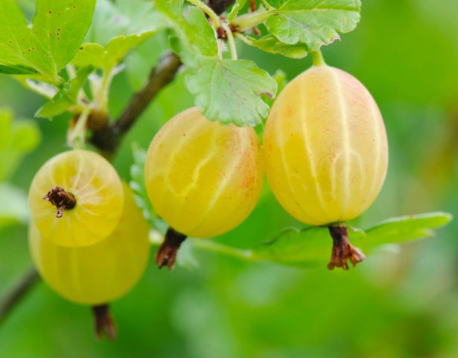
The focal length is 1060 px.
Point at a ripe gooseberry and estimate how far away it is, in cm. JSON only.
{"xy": [326, 152], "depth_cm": 13.1}
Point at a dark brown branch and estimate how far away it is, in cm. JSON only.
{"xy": [136, 105], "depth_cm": 16.1}
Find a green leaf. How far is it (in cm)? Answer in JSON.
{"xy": [368, 240], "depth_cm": 15.4}
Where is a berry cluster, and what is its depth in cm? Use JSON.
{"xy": [211, 186], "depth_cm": 13.3}
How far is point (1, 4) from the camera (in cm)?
12.9
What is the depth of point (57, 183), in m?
0.137
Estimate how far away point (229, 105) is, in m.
0.128
